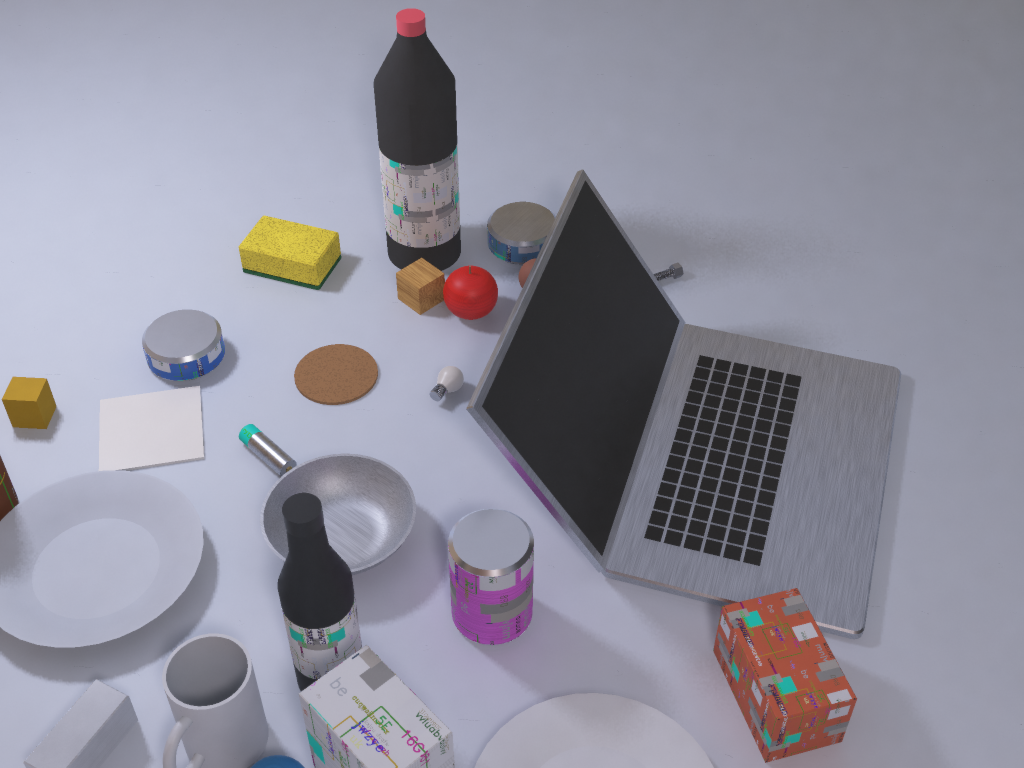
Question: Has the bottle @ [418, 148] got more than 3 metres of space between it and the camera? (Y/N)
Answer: N

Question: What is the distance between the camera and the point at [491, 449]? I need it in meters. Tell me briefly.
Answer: Depth: 1.34 metres.

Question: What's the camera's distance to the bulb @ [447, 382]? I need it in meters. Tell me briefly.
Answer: Depth: 1.38 metres.

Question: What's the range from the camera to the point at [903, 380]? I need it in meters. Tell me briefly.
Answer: Approximately 1.41 metres.

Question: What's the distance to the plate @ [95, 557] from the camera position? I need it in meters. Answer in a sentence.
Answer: That's 1.23 metres.

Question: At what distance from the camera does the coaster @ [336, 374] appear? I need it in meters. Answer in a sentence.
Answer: It's roughly 1.41 metres from the lens.

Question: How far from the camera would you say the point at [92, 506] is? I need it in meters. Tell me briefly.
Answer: Estimated at 1.27 metres.

